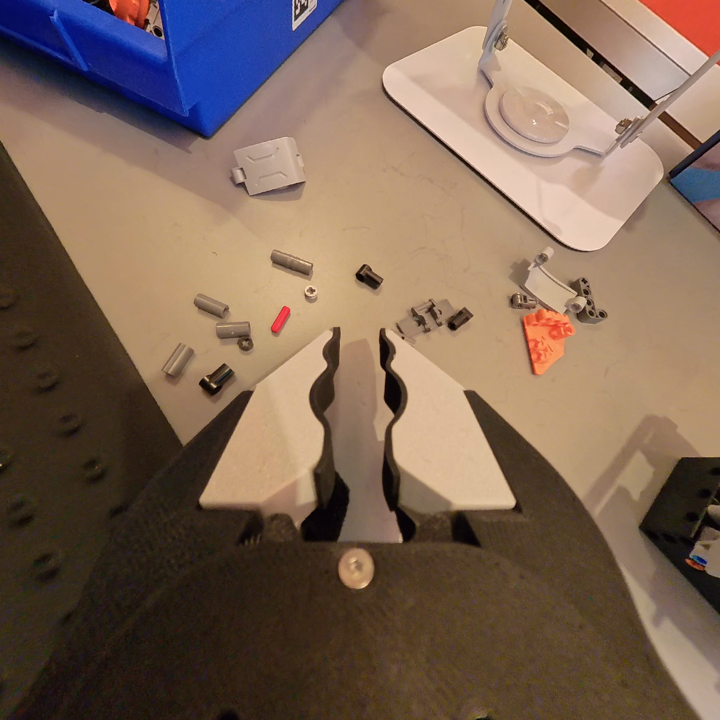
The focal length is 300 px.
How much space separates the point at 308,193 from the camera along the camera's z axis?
202 millimetres

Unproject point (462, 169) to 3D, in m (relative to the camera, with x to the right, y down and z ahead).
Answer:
(0.079, -0.147, 0.233)

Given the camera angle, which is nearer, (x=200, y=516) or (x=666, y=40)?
(x=200, y=516)

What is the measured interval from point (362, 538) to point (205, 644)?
0.11 metres

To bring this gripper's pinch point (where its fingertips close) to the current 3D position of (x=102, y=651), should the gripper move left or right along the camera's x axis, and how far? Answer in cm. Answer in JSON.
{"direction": "left", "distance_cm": 3.5}

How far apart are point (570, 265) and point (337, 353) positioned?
19.8 centimetres

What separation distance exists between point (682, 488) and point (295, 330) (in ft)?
0.75

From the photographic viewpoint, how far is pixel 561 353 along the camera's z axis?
18.9 centimetres

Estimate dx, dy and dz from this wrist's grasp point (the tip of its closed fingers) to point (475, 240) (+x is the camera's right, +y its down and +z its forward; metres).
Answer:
(0.081, -0.069, 0.060)

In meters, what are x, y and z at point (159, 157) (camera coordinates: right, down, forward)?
(-0.127, -0.128, 0.191)

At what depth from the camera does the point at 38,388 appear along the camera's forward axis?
0.12m

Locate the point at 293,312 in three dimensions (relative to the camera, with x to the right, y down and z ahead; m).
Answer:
(-0.038, -0.027, 0.173)

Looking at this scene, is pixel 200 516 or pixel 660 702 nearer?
pixel 660 702

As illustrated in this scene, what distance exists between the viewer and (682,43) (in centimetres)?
36.2

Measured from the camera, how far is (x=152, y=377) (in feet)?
0.49

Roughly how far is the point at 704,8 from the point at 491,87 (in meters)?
1.44

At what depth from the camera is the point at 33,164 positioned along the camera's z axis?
175 mm

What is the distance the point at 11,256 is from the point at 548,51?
46.9 centimetres

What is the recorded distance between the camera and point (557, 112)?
254mm

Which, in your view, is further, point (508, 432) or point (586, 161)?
point (586, 161)

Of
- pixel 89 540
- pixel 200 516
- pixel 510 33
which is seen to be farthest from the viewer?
pixel 510 33

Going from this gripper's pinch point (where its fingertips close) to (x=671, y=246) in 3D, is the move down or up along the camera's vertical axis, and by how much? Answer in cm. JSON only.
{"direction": "up", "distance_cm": 7.7}

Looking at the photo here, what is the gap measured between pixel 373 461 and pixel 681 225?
1.067ft

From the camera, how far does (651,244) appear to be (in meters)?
0.24

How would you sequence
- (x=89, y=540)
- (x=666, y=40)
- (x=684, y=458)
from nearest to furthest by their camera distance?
(x=89, y=540), (x=684, y=458), (x=666, y=40)

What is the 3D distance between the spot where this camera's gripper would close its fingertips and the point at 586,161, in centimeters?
26.4

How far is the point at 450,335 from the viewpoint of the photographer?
7.28 inches
